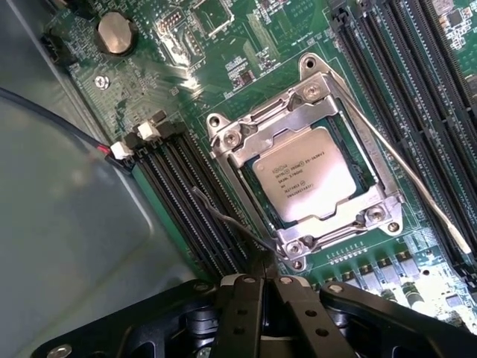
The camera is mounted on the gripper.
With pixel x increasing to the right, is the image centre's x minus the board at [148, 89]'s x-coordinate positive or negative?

positive

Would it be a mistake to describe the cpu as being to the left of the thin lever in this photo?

yes

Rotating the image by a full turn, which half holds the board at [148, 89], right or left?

left

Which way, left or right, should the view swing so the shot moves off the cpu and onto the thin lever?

left

